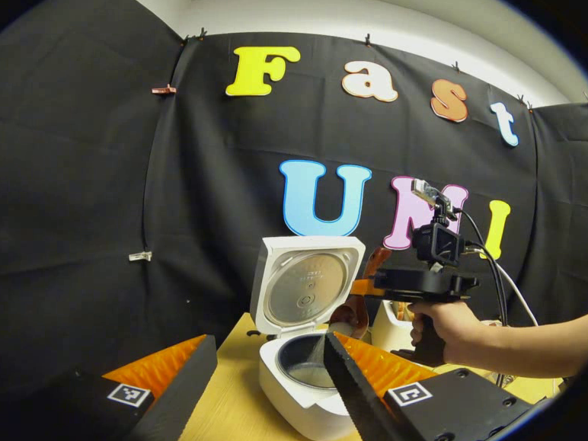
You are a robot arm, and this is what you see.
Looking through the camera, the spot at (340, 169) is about 85.9 centimetres away.
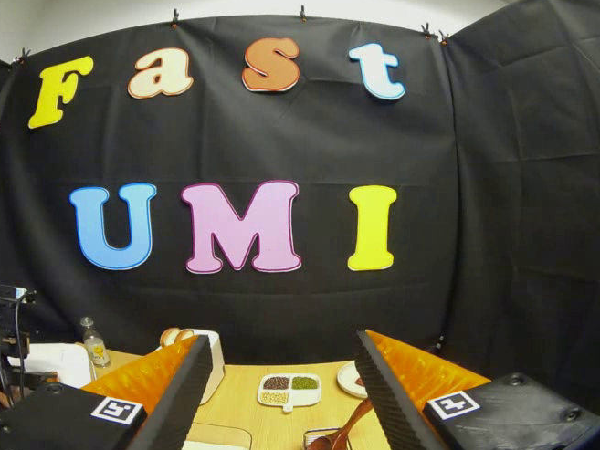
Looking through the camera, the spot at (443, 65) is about 98.3 centimetres away.
